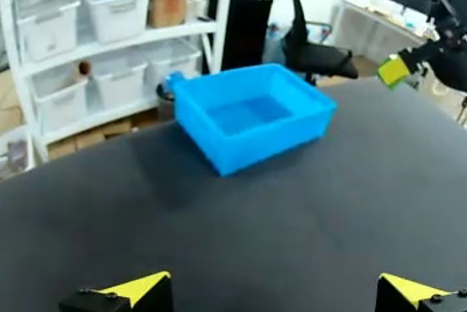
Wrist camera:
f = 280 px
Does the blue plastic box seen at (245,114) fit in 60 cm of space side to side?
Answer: Yes
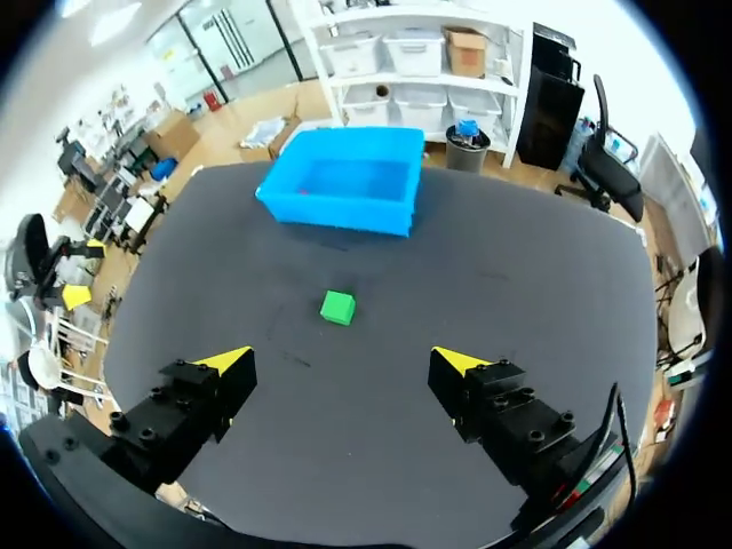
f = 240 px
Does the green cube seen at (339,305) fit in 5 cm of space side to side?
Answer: Yes
